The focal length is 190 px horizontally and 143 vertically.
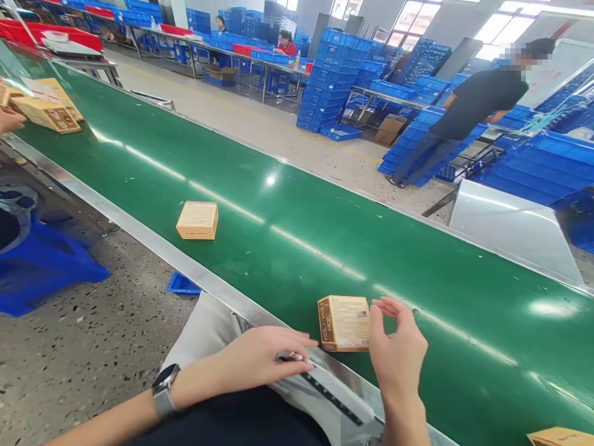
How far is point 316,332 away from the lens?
1.193 ft

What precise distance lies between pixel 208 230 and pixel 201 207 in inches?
3.09

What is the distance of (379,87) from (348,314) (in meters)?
3.54

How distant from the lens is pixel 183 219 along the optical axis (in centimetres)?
42.4

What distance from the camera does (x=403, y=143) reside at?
2.15 meters

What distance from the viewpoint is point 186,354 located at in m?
0.41

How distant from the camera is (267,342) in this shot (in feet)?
0.77

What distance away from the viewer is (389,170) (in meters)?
2.31

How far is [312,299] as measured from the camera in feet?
1.34

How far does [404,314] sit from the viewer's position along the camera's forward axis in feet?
0.97

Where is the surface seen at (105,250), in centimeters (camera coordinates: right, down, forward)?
(-118.6, 22.2, 111.1)

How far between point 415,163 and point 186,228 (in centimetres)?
232.5

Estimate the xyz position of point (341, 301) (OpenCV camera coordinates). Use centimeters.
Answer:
(7.9, 18.7, 35.5)

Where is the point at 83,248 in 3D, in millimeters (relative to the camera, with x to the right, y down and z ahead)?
(-1264, 198, 1053)

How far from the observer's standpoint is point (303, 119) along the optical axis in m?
2.81
